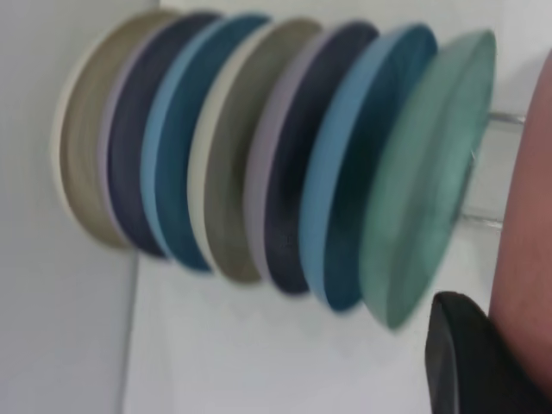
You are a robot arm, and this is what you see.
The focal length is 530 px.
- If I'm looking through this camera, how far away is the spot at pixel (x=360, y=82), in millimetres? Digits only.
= 264
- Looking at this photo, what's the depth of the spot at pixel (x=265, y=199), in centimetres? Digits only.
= 27.8
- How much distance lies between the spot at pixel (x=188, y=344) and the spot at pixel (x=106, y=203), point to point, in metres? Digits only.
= 0.301
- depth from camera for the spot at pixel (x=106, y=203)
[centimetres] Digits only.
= 34.2
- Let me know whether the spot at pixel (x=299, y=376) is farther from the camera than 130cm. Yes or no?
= no
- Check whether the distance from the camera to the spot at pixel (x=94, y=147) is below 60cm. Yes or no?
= yes
